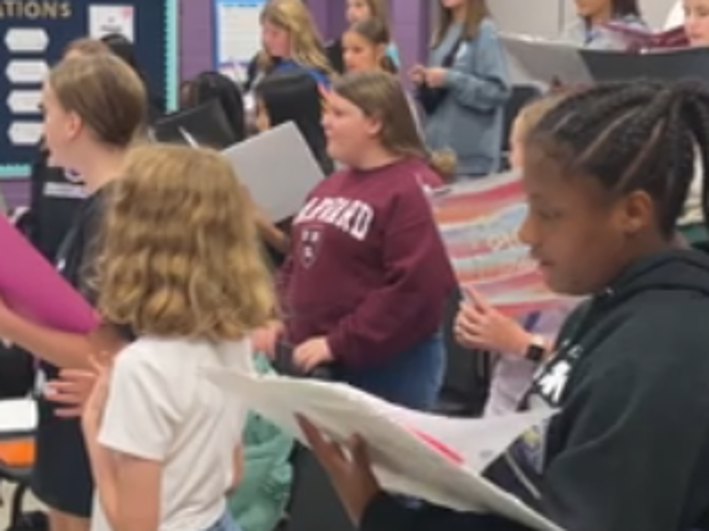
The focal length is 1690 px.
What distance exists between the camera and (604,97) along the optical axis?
1.68 metres

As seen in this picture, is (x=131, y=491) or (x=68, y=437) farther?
(x=68, y=437)

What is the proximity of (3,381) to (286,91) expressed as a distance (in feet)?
4.06

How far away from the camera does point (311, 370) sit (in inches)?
152

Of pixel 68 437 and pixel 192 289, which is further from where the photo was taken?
pixel 68 437

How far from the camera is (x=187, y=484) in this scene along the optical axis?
2.46 metres

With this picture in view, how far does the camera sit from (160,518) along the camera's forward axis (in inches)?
95.5

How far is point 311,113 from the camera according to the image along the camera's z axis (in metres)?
5.21

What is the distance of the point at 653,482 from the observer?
4.96ft

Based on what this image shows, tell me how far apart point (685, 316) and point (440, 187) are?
2014mm

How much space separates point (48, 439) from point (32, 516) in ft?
4.02

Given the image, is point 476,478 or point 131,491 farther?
point 131,491

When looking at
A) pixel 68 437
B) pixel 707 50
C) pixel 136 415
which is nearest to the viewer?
pixel 136 415

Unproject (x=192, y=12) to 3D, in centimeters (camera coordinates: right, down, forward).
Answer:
(-83, -130, 869)

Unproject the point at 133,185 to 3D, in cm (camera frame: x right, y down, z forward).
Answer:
(-33, -12, 250)

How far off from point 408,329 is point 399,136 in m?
0.44

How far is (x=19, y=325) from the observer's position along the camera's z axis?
284 cm

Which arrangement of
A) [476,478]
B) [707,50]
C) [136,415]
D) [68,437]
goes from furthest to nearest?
[707,50]
[68,437]
[136,415]
[476,478]

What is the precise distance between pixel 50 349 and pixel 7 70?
18.3 feet

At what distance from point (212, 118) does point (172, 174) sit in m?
2.50

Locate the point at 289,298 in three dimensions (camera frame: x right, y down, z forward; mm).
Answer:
(-156, 77, 4026)

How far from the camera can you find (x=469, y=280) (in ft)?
10.1

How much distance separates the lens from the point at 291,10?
234 inches
